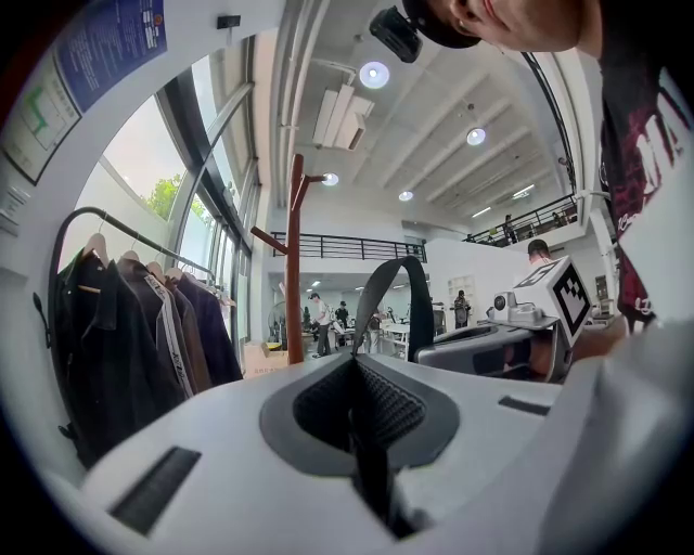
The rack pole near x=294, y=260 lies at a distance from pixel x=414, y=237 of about 693.0 cm.
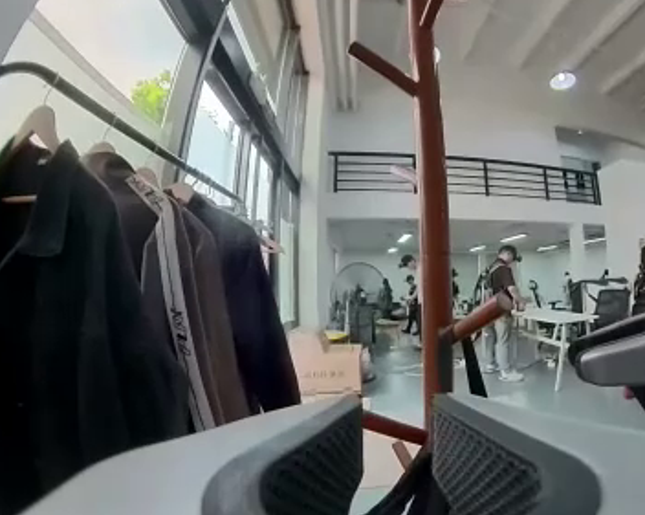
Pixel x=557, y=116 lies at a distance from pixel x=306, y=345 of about 649.1 cm.
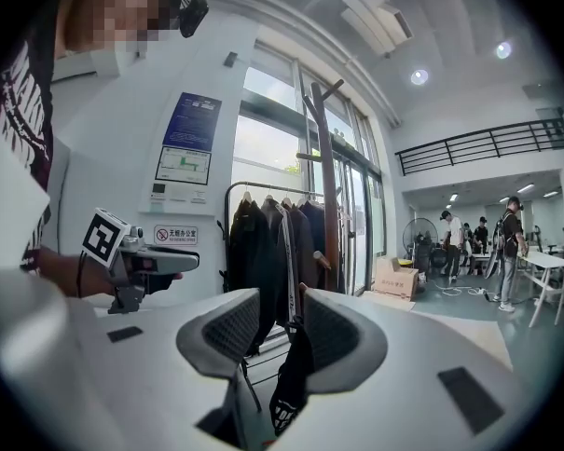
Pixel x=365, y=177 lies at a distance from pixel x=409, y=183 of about 204.1 cm.
